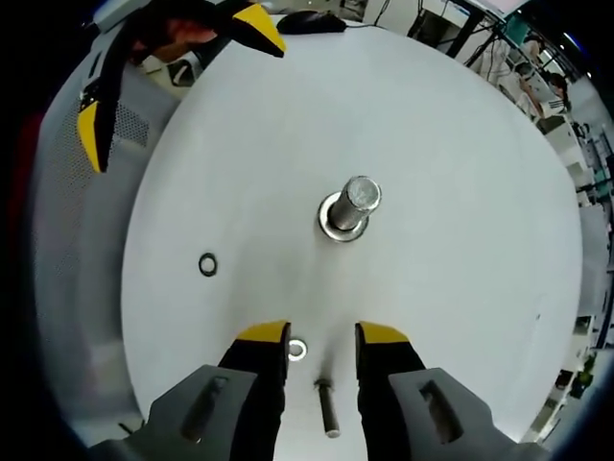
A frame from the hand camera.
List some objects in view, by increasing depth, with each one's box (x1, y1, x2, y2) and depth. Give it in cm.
1. metal cylinder: [329, 176, 381, 230]; 9.2 cm
2. small metal ring: [318, 192, 368, 242]; 14.0 cm

